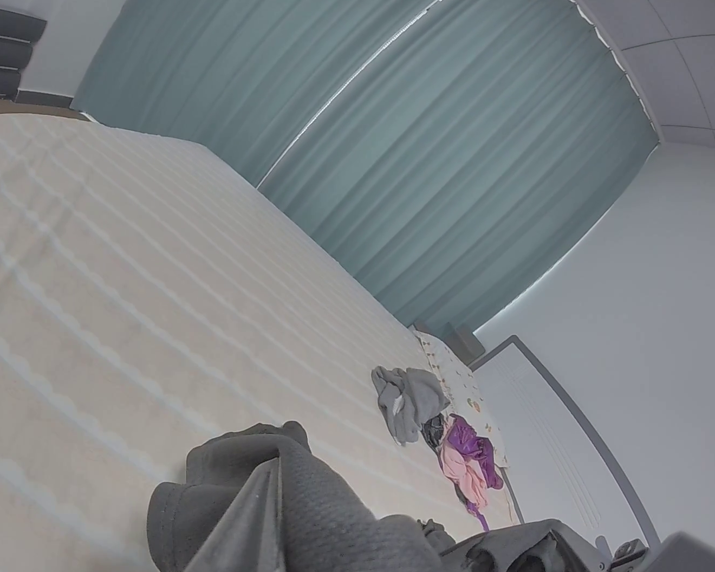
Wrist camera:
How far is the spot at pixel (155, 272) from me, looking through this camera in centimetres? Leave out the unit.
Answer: 35.3
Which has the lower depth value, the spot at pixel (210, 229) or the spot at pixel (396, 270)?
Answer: spot at pixel (210, 229)
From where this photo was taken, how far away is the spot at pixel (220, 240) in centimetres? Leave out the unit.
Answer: 58.9
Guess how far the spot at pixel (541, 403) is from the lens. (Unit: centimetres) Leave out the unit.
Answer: 119.1
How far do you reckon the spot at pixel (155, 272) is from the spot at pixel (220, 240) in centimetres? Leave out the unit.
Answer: 25.0
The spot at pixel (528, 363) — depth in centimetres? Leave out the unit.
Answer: 142.4
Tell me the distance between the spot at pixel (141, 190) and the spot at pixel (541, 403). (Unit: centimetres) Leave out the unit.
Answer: 170.5
